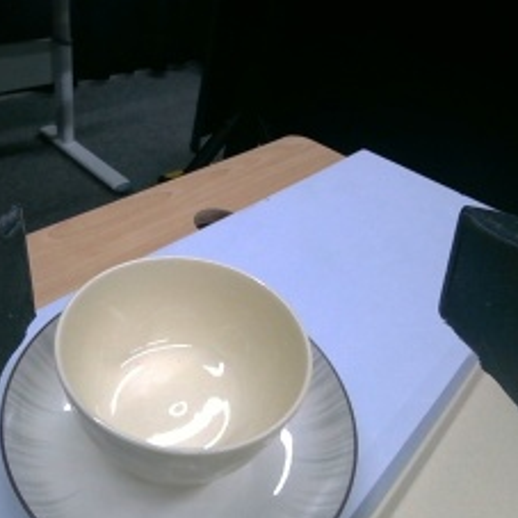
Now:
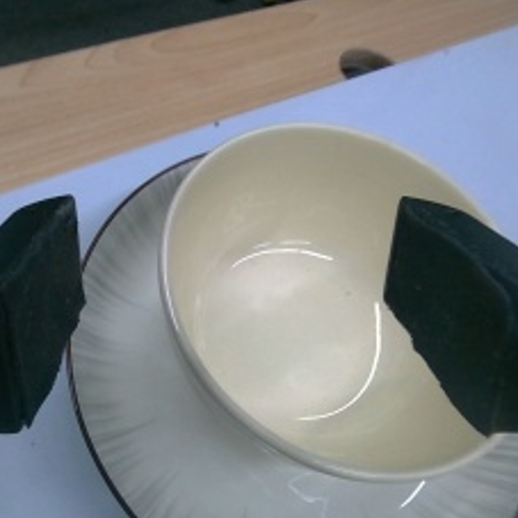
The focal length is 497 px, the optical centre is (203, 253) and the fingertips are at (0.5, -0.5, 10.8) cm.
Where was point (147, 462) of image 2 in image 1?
out of view
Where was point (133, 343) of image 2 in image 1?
[54, 440]
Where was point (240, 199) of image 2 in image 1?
[117, 315]
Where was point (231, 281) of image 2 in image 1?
[122, 379]
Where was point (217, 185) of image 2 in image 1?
[97, 304]
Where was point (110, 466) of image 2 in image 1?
out of view
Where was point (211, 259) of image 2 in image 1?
[104, 363]
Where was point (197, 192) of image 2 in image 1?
[81, 307]
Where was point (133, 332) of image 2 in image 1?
[52, 431]
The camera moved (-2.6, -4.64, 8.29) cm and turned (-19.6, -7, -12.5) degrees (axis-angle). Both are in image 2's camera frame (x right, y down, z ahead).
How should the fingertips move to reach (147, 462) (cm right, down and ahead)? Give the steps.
Same point in image 1: out of view, so can't triangulate
Depth by eye ≈ 16.7 cm
Right of the camera = (x - centre x) × depth / focal length = (147 - 203) × 16.7 / 497 = -1.9 cm
Down from the camera = (y - centre y) × depth / focal length = (462 - 253) × 16.7 / 497 = 7.0 cm
From the fingertips = (right, down, depth) - fingertips = (-1.9, 7.0, 16.7) - (0.5, -0.5, 10.8) = (-2.4, 7.5, 5.9) cm
Between the fingers? no
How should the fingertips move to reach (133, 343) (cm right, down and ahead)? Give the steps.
Same point in image 1: (54, 440)
Lens distortion: small
Corrected for the turn = (54, 440) rotated by (19.6, 7, 12.5) degrees = (108, 234)
Disparity in y = 234 - 343 = -109 px
Pixels from centre = 234 - 253 = -19 px
Depth = (focal length × move down - pixels from centre × move ahead) / disparity = (497 × (-4.64) - (-19) × 8.29) / (-109) = (-2306.08 - (-157.51)) / (-109) = -2148.57 / (-109) = 19.7 cm
Right of the camera = (x - centre x) × depth / focal length = (133 - 203) × 19.7 / 497 = -2.8 cm
Down from the camera = (y - centre y) × depth / focal length = (343 - 253) × 19.7 / 497 = 3.6 cm
From the fingertips = (right, down, depth) - fingertips = (-2.8, 3.6, 19.7) - (0.5, -0.5, 10.8) = (-3.3, 4.1, 8.9) cm
Between the fingers? no
